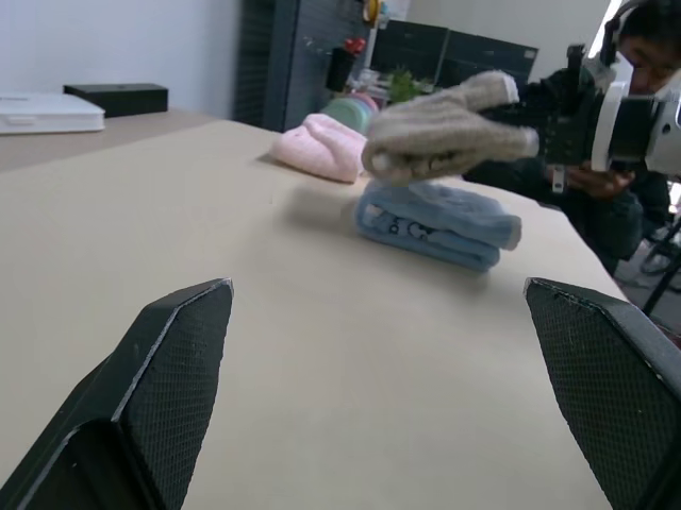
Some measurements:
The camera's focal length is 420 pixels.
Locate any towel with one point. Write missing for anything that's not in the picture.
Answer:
(x=451, y=126)
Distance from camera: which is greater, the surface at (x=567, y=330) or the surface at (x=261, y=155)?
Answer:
the surface at (x=261, y=155)
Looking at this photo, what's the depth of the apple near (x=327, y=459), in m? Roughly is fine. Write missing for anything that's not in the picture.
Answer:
missing
